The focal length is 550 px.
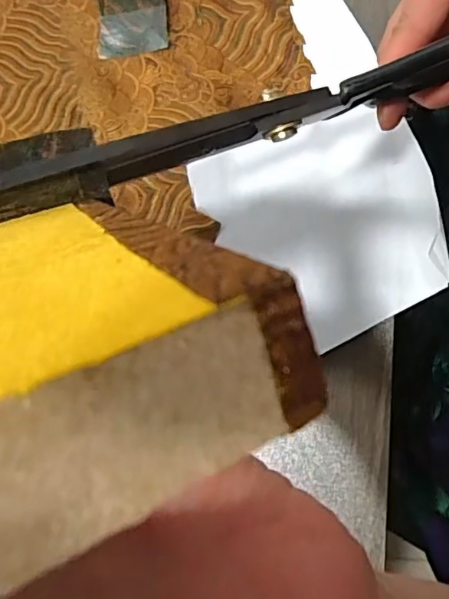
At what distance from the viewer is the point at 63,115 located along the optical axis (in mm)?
336

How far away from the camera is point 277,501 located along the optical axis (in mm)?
140

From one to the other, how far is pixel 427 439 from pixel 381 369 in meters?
0.048

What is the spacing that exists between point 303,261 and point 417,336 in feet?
0.383

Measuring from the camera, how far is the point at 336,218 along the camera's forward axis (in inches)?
12.26

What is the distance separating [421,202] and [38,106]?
0.786 feet

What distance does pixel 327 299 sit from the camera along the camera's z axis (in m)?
0.308

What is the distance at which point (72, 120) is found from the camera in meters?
0.334

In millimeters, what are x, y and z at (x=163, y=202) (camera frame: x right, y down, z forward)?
(-35, -58, 324)

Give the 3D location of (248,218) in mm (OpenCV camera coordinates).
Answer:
(14, -47, 316)

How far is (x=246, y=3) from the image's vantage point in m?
0.320

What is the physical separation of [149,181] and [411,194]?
15.3 centimetres

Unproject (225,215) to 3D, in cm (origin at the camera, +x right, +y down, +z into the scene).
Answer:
(0.1, -4.9, 31.7)

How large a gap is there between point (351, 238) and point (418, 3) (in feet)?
0.456

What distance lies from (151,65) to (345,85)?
0.178m

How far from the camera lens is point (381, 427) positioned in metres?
0.312

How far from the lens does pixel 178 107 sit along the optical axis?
0.326 meters

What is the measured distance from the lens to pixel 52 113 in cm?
33.8
